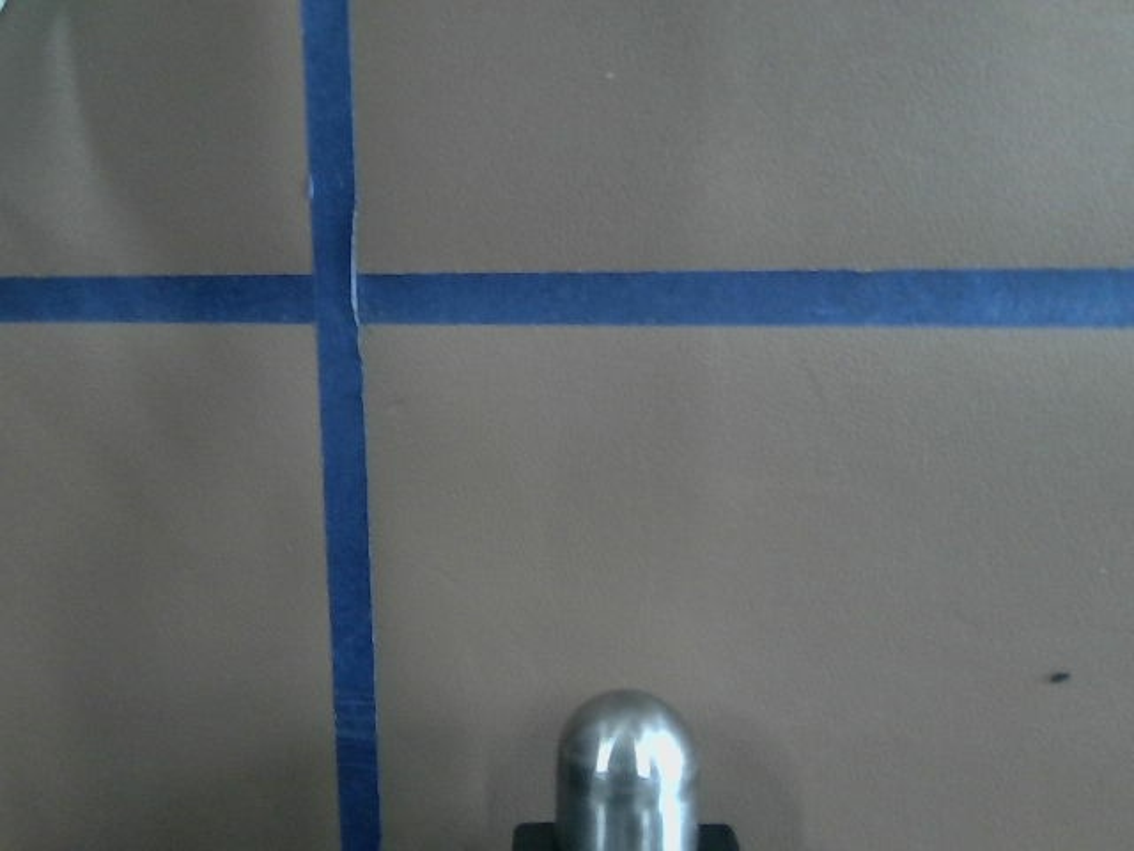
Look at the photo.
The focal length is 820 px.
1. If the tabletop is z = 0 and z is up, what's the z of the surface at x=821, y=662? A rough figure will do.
0 mm.
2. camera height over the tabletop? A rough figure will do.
154 mm.
